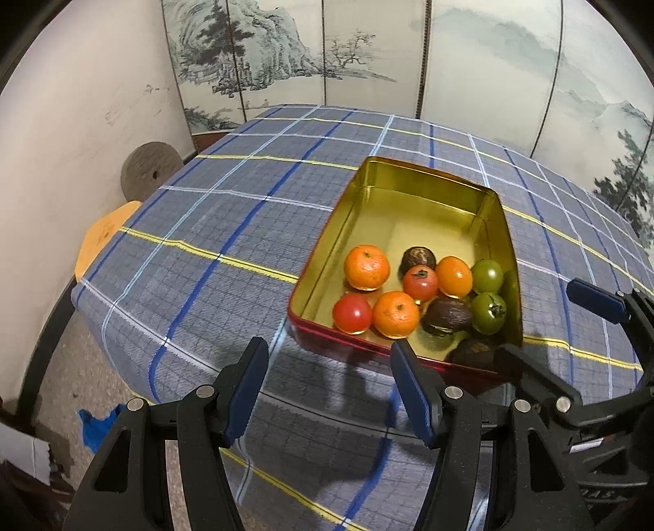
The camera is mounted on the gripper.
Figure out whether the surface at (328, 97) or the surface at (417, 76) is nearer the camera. The surface at (417, 76).
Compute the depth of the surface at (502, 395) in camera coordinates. 160 millimetres.
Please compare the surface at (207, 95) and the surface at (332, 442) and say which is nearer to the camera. The surface at (332, 442).
